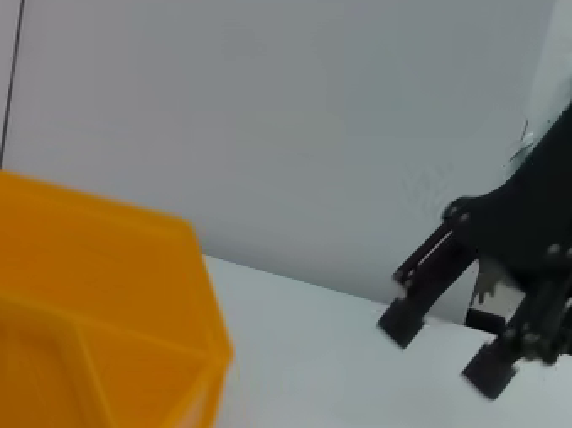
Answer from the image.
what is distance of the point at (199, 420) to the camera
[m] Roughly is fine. 0.48 metres
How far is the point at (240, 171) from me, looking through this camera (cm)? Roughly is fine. 83 centimetres
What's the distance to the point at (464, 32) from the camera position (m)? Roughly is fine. 0.78 metres
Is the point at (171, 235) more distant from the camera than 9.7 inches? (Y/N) Y
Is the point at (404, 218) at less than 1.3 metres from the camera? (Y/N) Y
